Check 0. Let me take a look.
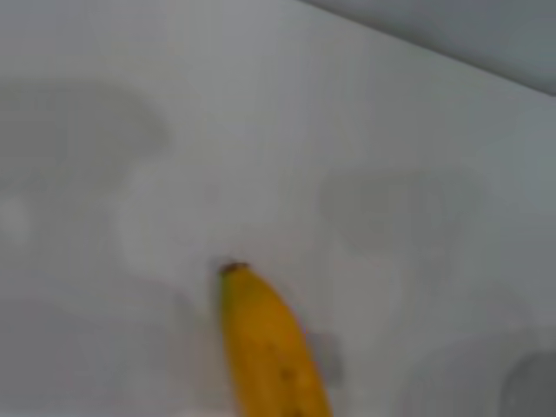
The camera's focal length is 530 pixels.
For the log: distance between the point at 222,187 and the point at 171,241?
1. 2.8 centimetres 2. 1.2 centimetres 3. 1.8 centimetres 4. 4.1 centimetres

4.

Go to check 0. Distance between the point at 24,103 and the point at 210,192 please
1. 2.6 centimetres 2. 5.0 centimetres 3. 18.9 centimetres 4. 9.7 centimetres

4.

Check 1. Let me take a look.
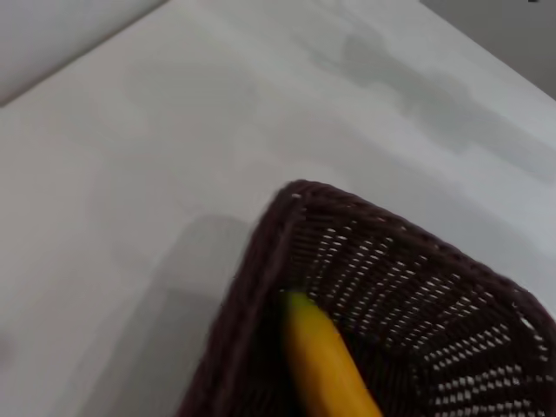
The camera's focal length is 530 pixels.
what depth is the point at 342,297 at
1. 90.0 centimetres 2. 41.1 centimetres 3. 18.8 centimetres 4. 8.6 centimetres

2.

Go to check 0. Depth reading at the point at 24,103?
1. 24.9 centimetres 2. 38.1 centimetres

1.

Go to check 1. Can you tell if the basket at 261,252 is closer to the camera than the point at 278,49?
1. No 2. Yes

2.

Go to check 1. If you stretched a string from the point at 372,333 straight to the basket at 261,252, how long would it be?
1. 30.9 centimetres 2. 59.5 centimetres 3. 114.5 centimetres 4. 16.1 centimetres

4.

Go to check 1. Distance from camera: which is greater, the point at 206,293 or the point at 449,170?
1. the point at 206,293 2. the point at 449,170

2.

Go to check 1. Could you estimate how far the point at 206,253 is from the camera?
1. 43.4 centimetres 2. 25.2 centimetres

1.

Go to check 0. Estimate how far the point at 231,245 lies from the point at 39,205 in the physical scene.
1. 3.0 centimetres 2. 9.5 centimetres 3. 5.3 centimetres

2.

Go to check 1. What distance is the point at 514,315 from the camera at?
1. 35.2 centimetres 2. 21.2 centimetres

1.

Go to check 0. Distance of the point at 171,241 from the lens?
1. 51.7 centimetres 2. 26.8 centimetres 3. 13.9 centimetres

2.

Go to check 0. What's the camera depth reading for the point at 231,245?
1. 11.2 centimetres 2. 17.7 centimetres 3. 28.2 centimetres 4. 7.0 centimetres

3.

